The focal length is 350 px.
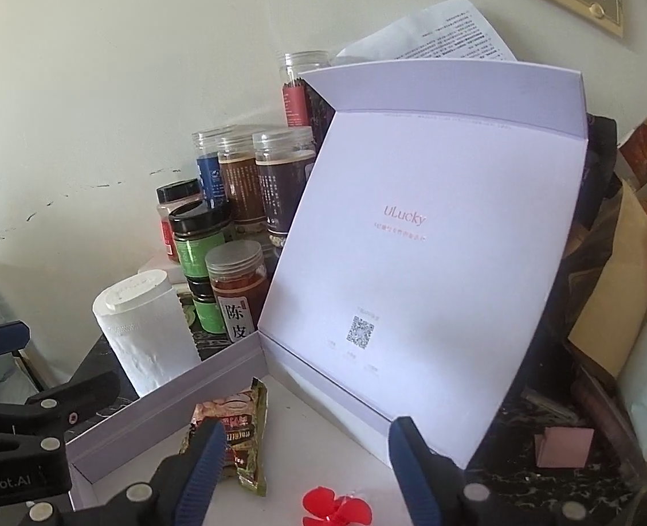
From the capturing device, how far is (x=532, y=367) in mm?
321

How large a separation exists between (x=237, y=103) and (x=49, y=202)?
15.35 inches

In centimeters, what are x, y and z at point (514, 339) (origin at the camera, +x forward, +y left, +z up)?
(18.0, -11.1, -4.0)

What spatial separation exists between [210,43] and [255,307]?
1.173 feet

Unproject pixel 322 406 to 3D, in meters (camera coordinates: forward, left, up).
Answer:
(0.283, 0.000, -0.122)

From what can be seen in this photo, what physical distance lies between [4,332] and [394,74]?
31.0 cm

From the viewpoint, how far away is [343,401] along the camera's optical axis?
256mm

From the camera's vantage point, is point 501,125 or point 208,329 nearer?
point 501,125

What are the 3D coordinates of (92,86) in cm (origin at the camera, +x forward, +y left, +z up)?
(41.1, 34.2, 29.4)

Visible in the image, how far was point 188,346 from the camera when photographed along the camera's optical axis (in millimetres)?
292

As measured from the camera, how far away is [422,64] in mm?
201

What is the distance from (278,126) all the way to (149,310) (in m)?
0.29

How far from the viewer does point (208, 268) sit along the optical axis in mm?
340

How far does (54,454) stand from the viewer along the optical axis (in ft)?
0.25

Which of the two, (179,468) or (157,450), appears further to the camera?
(157,450)

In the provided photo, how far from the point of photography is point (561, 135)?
18.0 cm

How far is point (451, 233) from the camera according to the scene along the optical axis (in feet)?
0.73

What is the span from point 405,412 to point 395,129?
21.3 centimetres

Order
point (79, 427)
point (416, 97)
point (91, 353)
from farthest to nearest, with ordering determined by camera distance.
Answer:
point (91, 353)
point (79, 427)
point (416, 97)

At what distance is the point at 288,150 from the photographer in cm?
32.2

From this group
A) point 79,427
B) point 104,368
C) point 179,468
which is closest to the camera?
point 179,468

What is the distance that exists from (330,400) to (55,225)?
58.5cm

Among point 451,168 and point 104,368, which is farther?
point 104,368
